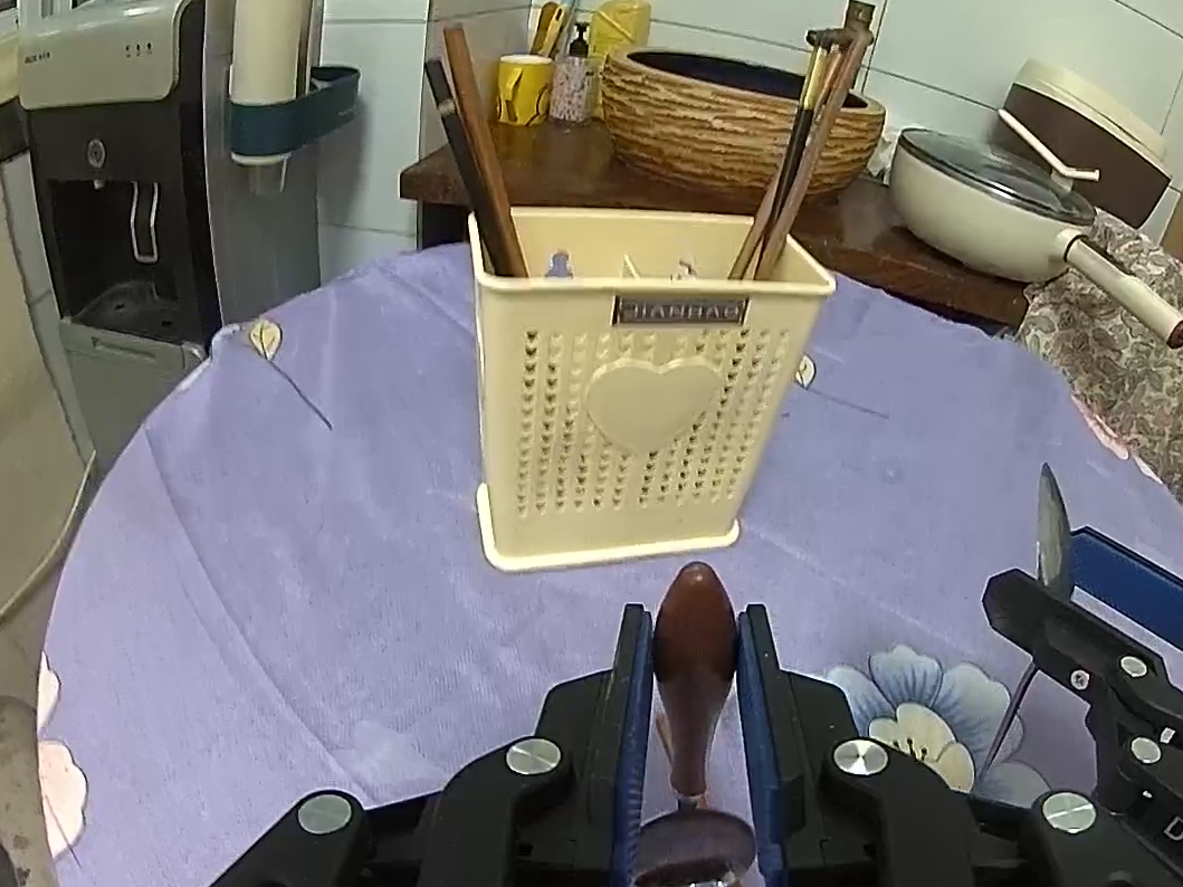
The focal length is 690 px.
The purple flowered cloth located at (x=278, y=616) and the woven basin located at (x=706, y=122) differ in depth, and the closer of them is the purple flowered cloth.
